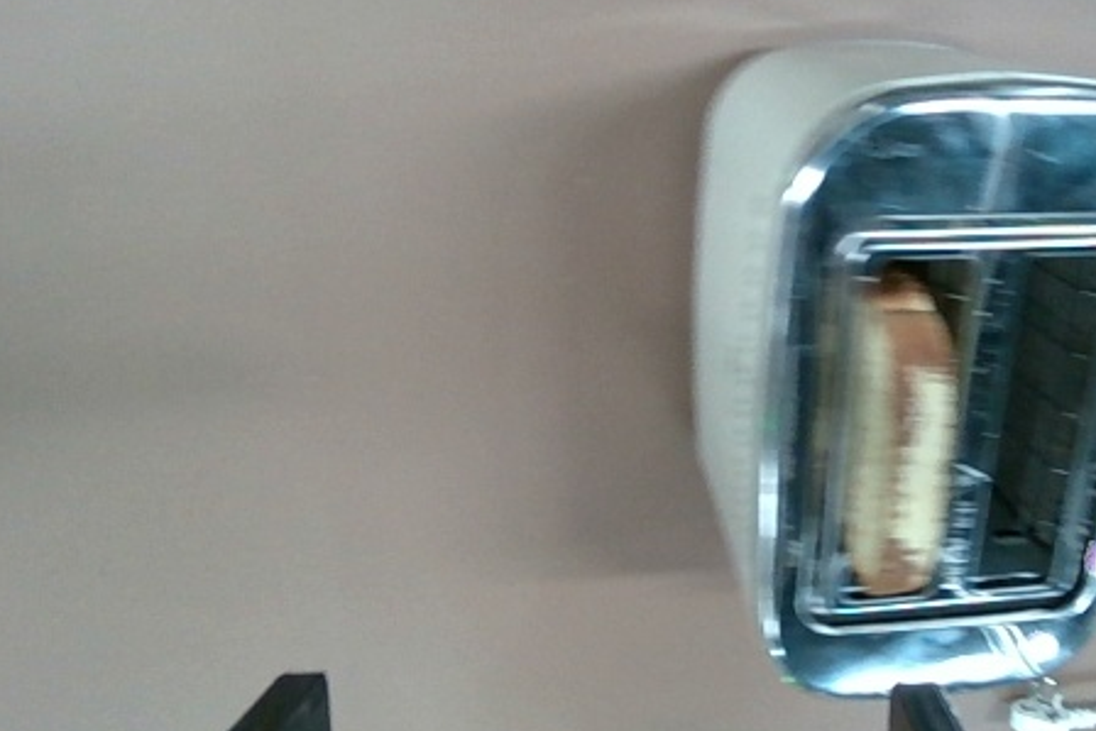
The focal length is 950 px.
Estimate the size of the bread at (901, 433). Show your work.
Actual size ~ 11.0 cm
Endpoints: (896, 593), (908, 273)
Apparent size = sqrt((908 - 896)**2 + (593 - 273)**2) = 320 px
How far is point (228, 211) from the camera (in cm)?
45.1
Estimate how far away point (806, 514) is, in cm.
35.4
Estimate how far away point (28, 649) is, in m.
0.53
